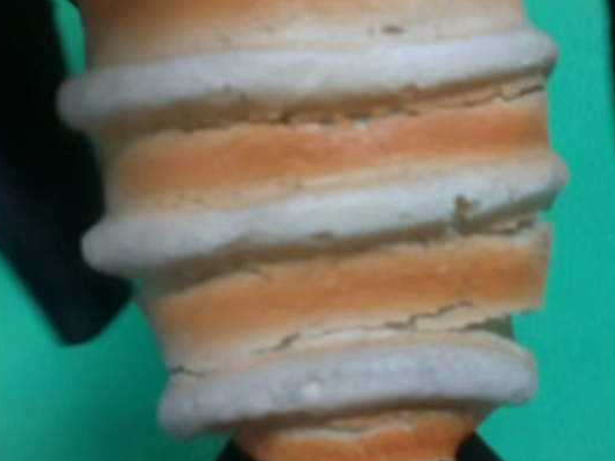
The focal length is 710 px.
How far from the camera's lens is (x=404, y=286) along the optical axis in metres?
0.08

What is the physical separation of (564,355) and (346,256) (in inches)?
9.65

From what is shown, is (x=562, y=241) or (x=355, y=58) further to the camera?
(x=562, y=241)

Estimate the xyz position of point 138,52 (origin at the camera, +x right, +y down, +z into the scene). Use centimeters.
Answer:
(-1.8, -1.9, 7.6)

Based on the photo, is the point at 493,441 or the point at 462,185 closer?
the point at 462,185

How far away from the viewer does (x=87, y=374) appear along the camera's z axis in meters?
0.29

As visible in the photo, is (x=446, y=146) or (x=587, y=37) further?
(x=587, y=37)

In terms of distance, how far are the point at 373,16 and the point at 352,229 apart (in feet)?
0.07

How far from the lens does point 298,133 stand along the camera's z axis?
74mm

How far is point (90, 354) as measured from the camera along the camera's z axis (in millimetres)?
293

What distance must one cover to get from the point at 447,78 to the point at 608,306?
25.2 cm

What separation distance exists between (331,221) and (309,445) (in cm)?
2.5

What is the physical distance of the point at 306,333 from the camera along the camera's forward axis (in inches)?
3.03

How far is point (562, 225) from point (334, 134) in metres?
0.25

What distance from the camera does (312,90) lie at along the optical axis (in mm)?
72

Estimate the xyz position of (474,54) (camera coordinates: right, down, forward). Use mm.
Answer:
(17, -18, 74)

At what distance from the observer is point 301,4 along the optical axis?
7.3cm

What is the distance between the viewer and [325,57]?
72 mm

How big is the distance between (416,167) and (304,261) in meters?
0.02

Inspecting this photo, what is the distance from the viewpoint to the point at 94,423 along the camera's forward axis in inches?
11.43

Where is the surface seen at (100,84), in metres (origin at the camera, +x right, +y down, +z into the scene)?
(-0.022, -0.016, 0.077)
